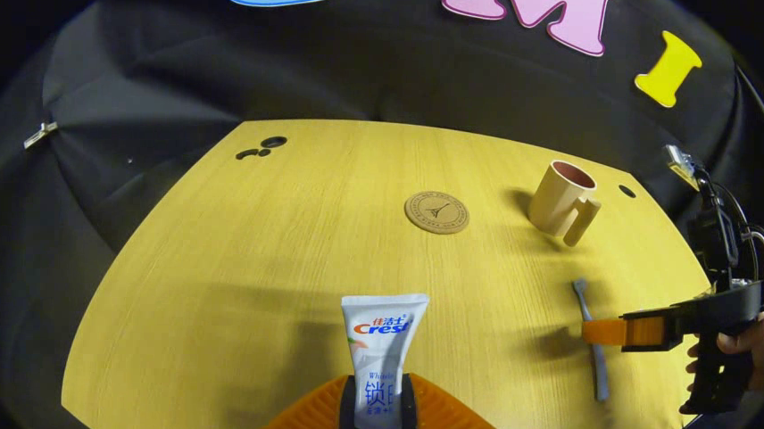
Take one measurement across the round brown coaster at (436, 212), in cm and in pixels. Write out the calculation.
Actual size: about 9.3 cm
Edges: (404, 207), (468, 218)
Size in pixels = sqrt((468 - 404)^2 + (218 - 207)^2) = 65 px
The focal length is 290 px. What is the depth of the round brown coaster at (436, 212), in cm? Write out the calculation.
Distance from the camera = focal length * actual size / size in pixels = 290 * 9.3 / 65 = 41.5 cm
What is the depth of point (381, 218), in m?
0.371
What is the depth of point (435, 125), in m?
0.575
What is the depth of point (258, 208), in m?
0.362
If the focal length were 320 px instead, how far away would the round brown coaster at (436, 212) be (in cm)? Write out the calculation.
Distance from the camera = focal length * actual size / size in pixels = 320 * 9.3 / 65 = 45.8 cm
